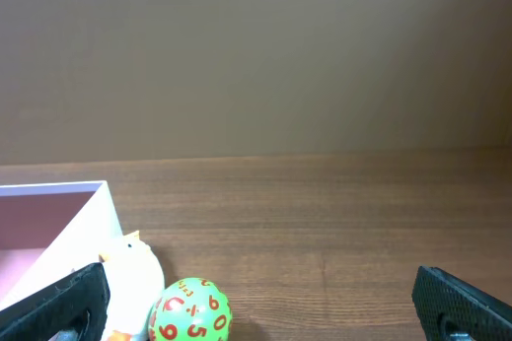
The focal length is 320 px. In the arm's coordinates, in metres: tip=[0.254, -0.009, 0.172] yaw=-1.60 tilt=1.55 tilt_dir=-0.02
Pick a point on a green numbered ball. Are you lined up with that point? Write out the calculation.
Green numbered ball: at (191, 314)
Going straight down, the gripper lands: below the picture
Error right in the picture ~ -0.063 m
Error up in the picture ~ 0.093 m
Picture right, in the arm's axes = (cos(yaw), sin(yaw)) = (cos(-1.60), sin(-1.60)) = (-0.029, -1.000)
Picture up, in the arm's axes = (-sin(yaw), cos(yaw)) = (1.000, -0.029)
Move = error right * picture right + error up * picture up = -0.063 * (-0.029, -1.000) + 0.093 * (1.000, -0.029) = (0.095, 0.060) m
Goal = tip + move = (0.254, -0.009) + (0.095, 0.060) = (0.349, 0.051) m
Length of the move = sqrt(0.095**2 + 0.060**2) = 0.112 m
Lined up (within 0.02 m)? 0.112 >= 0.02, so no
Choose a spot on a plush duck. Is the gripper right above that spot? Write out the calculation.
Plush duck: at (135, 276)
Going straight down, the gripper lands: below the picture
Error right in the picture ~ -0.121 m
Error up in the picture ~ 0.134 m
Picture right, in the arm's axes = (cos(yaw), sin(yaw)) = (cos(-1.60), sin(-1.60)) = (-0.029, -1.000)
Picture up, in the arm's axes = (-sin(yaw), cos(yaw)) = (1.000, -0.029)
Move = error right * picture right + error up * picture up = -0.121 * (-0.029, -1.000) + 0.134 * (1.000, -0.029) = (0.138, 0.117) m
Goal = tip + move = (0.254, -0.009) + (0.138, 0.117) = (0.392, 0.108) m
Length of the move = sqrt(0.138**2 + 0.117**2) = 0.181 m
Lined up (within 0.02 m)? 0.181 >= 0.02, so no
